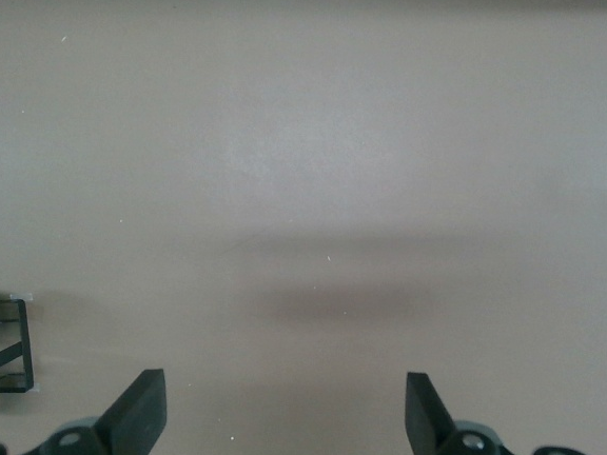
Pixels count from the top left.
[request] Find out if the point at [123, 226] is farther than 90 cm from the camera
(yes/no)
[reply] No
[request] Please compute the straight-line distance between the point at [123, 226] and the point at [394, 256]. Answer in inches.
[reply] 14.6 in
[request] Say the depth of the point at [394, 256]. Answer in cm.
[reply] 55.2 cm
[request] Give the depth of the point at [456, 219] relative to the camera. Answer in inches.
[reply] 21.4 in
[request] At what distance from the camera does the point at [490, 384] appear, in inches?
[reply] 22.3 in
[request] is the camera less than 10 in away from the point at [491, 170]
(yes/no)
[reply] No
